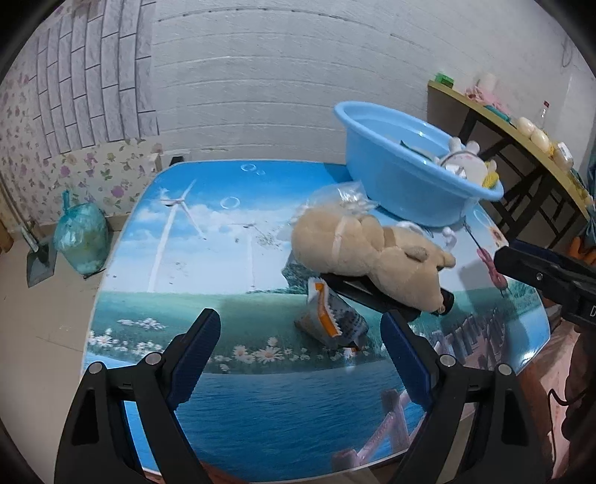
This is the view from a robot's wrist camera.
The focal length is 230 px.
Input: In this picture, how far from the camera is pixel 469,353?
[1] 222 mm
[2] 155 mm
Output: [2] 155 mm
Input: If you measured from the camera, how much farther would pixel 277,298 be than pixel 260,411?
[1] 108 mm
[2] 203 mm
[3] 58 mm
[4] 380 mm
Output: [3] 58 mm
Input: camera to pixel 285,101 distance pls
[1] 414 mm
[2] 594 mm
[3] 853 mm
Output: [2] 594 mm
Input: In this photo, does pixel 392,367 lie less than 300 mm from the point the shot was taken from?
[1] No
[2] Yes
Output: [2] Yes
